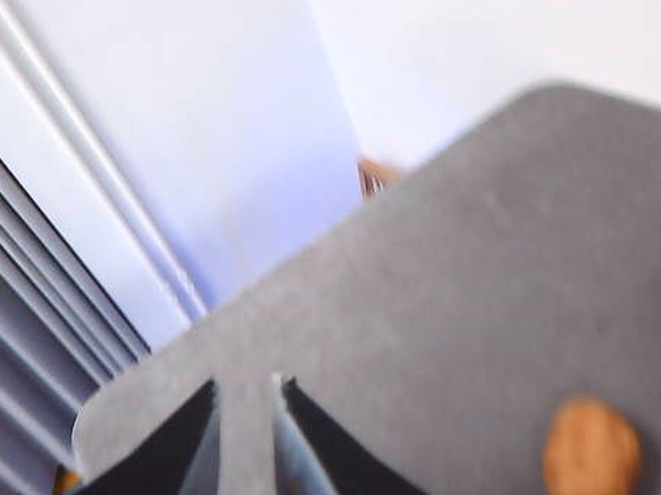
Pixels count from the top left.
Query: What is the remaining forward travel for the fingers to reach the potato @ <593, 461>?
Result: 26.1 centimetres
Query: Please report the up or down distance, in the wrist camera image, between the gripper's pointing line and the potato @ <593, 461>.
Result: down 22.0 centimetres
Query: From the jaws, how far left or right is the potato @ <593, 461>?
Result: right 24.0 centimetres
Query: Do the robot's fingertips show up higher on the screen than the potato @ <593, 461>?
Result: yes
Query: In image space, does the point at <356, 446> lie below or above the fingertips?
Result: below
